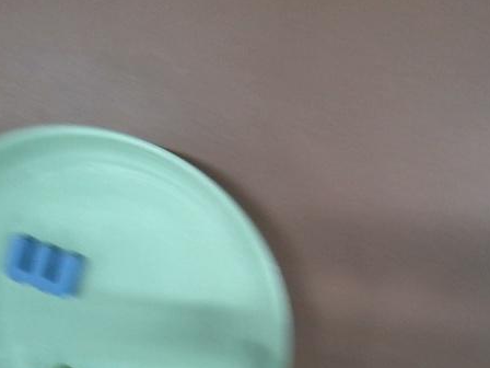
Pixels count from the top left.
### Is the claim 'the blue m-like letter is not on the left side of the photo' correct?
No.

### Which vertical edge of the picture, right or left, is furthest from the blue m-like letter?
Right.

